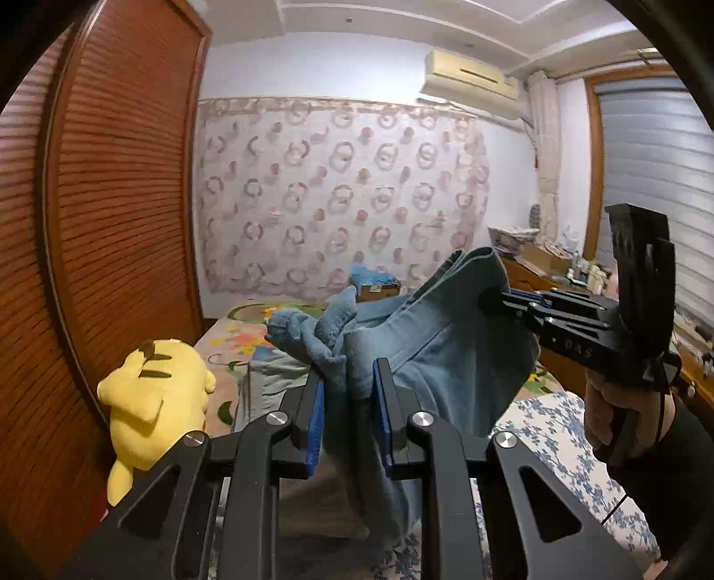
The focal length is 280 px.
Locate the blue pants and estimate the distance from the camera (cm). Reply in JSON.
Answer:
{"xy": [446, 339], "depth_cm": 16.3}

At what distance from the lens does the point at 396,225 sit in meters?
1.96

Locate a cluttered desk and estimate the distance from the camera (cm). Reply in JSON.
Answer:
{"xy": [545, 268], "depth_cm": 153.7}

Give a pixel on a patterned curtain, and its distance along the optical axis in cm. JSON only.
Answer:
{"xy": [339, 192], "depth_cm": 183.0}

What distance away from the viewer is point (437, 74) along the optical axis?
1419 millimetres

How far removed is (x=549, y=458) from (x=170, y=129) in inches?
48.50

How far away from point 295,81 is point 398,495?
2.20 metres

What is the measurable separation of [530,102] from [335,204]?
1954 mm

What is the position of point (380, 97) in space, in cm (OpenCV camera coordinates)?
(22.3, -146.1, 159.7)

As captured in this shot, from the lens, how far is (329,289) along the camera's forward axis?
6.751 feet

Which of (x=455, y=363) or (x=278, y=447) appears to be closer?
(x=278, y=447)

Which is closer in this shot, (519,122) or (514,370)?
(514,370)

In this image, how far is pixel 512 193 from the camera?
75.16 inches

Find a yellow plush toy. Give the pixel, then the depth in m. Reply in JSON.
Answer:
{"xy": [152, 402], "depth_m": 0.377}

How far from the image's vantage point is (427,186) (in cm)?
186.7

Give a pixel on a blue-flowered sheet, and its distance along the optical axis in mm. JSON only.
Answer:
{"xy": [558, 437], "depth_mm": 314}

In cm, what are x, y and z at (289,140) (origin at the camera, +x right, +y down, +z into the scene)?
(-41.3, -110.2, 165.3)

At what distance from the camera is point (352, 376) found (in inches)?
4.48

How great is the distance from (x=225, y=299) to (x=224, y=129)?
130.6 centimetres

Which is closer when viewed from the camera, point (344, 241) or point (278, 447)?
point (278, 447)

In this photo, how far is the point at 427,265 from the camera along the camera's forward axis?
2.07m

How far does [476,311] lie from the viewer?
0.17m
